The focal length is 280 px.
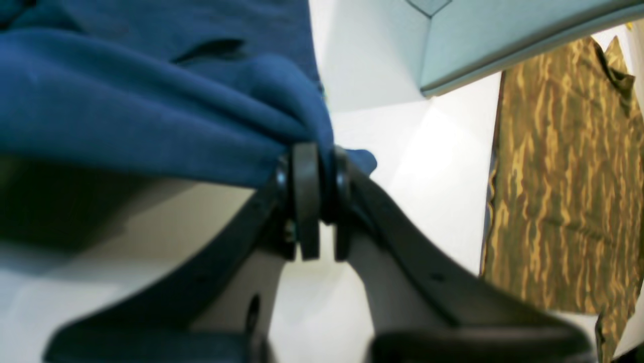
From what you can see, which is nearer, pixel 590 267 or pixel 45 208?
pixel 45 208

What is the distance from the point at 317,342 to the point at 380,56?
300mm

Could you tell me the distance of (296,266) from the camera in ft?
0.82

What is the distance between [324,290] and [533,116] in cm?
43.9

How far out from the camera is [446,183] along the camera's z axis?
344 millimetres

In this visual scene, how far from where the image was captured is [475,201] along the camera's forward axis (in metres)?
0.37

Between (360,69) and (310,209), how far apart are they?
0.24 meters

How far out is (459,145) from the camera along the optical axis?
14.10 inches

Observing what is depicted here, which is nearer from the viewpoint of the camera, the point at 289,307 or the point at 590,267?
the point at 289,307

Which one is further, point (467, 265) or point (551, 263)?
point (551, 263)

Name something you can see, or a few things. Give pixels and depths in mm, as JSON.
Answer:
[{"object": "camo-print cloth", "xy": [558, 177], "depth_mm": 474}]

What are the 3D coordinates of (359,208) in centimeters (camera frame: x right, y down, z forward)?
(1.1, 0.8, 8.5)

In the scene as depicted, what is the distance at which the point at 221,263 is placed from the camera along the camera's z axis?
0.202ft

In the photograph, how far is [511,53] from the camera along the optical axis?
0.770 feet

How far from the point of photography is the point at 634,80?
0.69 m

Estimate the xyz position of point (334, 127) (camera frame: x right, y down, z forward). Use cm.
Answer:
(1.1, -5.4, 27.5)

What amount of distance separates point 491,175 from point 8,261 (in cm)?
48.6

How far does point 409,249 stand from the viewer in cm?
6.6
